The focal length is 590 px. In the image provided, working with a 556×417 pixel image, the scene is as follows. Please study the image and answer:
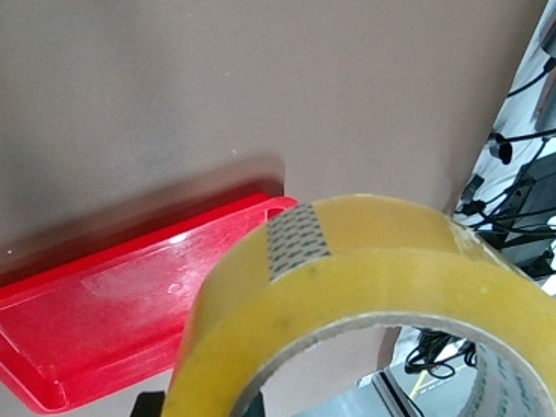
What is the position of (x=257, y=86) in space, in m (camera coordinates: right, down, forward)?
(-0.017, -0.101, 0.485)

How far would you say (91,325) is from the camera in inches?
24.81

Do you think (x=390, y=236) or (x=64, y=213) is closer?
(x=390, y=236)

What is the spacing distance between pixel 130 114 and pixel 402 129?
305 millimetres

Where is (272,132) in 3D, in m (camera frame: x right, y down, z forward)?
(-0.006, -0.070, 0.537)

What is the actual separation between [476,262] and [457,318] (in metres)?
0.013

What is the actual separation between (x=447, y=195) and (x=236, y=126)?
384 millimetres

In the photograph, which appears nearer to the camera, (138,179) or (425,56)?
(138,179)

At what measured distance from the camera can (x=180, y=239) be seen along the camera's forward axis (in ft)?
1.847

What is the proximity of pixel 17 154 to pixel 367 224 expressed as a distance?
358mm

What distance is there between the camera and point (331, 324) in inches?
5.17

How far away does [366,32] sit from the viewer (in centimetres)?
49.5

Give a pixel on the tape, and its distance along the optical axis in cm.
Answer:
(352, 274), 12.8 cm

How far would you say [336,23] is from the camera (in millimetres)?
472

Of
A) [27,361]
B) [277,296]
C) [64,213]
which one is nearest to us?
[277,296]

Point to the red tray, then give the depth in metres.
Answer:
(94, 325), 0.633 metres

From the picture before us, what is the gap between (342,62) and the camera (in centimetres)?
51.1

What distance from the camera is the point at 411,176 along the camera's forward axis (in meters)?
0.710

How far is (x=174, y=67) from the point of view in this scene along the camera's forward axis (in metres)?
0.430
